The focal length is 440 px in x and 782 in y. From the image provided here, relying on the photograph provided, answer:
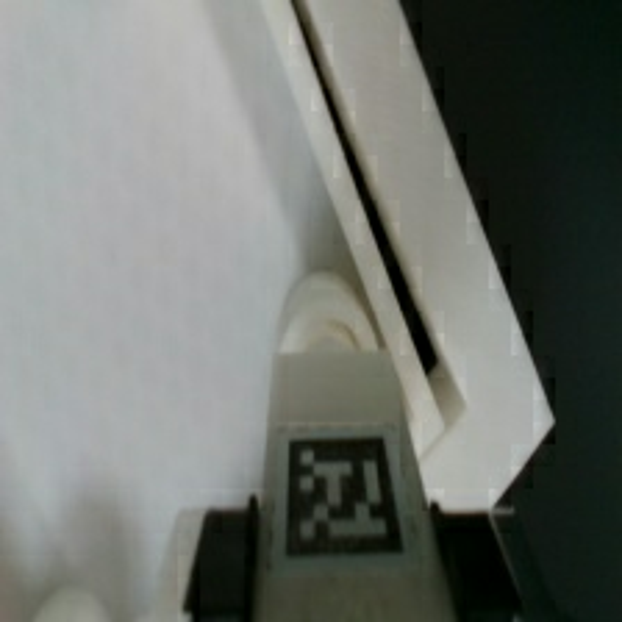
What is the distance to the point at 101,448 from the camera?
0.157 m

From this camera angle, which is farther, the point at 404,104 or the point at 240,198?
the point at 240,198

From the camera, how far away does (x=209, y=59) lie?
143 mm

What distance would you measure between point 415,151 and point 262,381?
0.070m

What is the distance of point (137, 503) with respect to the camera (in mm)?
159

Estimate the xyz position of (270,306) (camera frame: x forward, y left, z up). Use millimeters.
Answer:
(152, 16, 0)

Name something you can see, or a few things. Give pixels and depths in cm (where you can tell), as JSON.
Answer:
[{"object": "leg", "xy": [340, 478]}, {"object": "round socket", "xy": [331, 315], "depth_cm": 12.5}]

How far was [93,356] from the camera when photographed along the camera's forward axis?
0.503 feet

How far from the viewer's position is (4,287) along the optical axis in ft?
0.492

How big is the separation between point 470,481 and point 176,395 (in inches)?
3.90

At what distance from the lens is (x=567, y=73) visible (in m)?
0.148

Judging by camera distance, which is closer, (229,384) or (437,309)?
(437,309)

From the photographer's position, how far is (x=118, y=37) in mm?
142

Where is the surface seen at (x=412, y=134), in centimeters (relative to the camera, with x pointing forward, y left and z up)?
(12.1, -2.7, 2.7)

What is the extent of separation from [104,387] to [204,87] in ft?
0.225

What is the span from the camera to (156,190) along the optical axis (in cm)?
14.7

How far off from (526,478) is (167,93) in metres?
0.147
